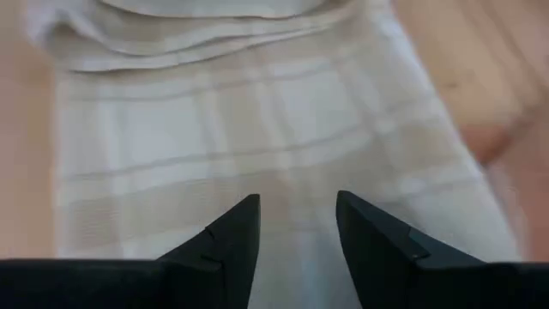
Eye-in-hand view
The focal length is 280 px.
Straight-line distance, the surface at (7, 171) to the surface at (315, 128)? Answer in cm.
about 15.6 cm
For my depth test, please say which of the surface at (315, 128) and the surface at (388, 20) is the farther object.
the surface at (388, 20)
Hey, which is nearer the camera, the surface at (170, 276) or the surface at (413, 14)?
the surface at (170, 276)
